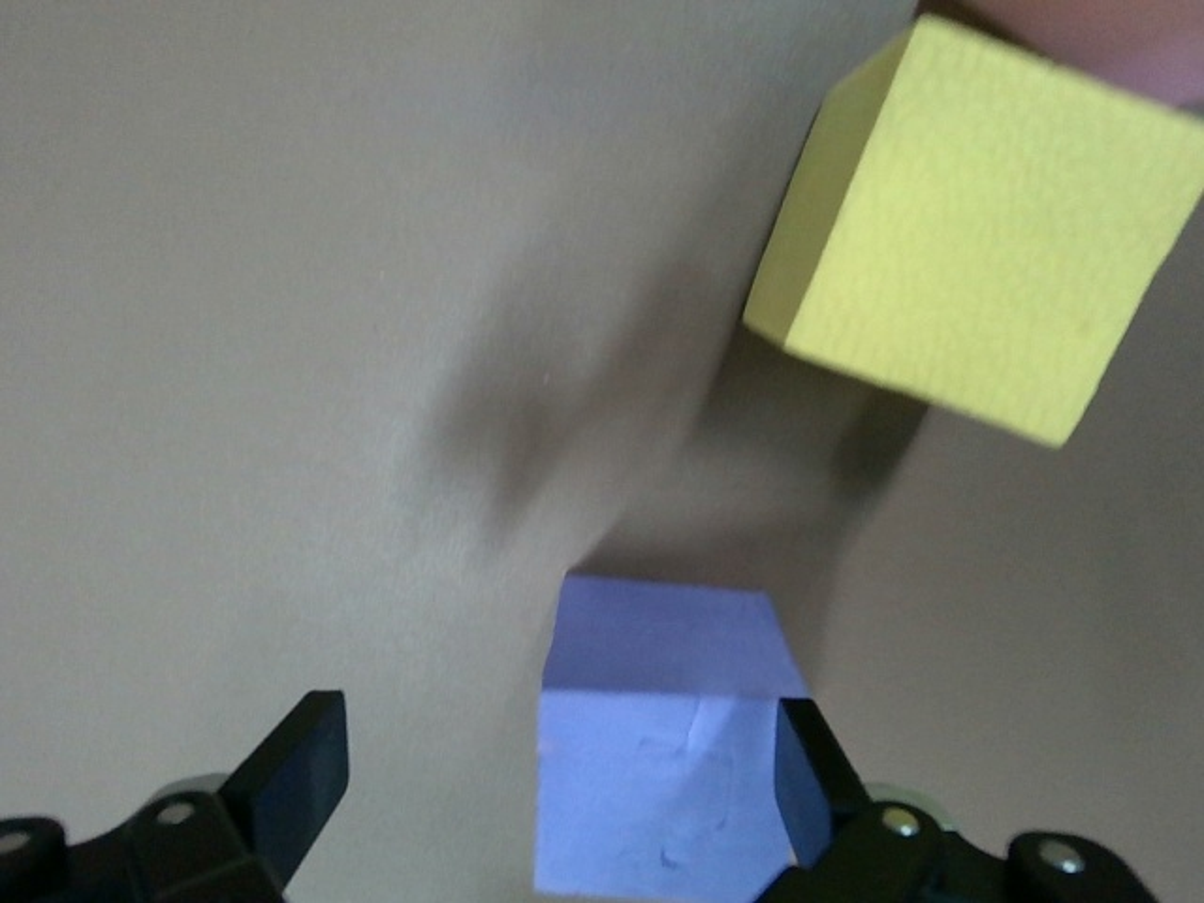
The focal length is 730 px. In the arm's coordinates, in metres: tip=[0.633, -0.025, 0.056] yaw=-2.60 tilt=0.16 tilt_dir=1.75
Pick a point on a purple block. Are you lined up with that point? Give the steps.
Purple block: at (659, 751)
Going straight down, the gripper lands at: (563, 725)
Error right in the picture ≈ 0.022 m
Error up in the picture ≈ -0.008 m
Picture right, in the arm's axes = (cos(yaw), sin(yaw)) = (cos(-2.60), sin(-2.60)) = (-0.857, -0.516)
Picture up, in the arm's axes = (-sin(yaw), cos(yaw)) = (0.516, -0.857)
Move = error right × picture right + error up × picture up = 0.022 × (-0.857, -0.516) + (-0.008) × (0.516, -0.857) = (-0.023, -0.004) m
Goal = tip + move = (0.633, -0.025) + (-0.023, -0.004) = (0.610, -0.029) m
Distance to move = √((-0.023)² + (-0.004)²) = 0.023 m
Lined up (within 0.02 m)? 0.023 ≥ 0.02, so no
